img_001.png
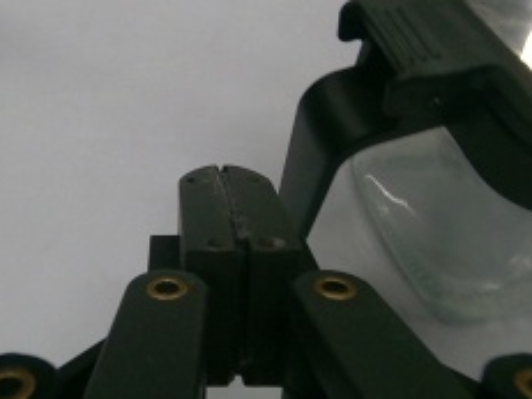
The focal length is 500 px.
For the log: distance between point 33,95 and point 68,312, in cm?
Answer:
10.3
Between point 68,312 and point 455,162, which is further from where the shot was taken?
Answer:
point 455,162
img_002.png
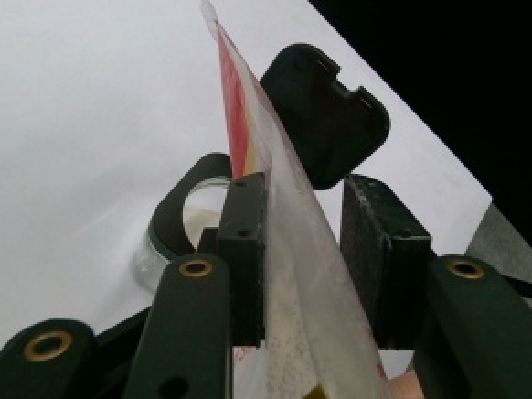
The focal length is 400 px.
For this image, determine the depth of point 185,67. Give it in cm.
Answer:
36.8
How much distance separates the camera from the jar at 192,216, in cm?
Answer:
22.0
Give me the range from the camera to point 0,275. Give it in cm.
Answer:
23.8
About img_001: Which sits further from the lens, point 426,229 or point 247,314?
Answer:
point 426,229
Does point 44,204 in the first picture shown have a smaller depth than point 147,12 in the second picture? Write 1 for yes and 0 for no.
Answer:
1
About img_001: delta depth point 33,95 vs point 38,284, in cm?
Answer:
4.4
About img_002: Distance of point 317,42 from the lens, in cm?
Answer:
46.6
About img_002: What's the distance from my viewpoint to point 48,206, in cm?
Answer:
26.6
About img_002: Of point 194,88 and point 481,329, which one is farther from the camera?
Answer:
point 194,88
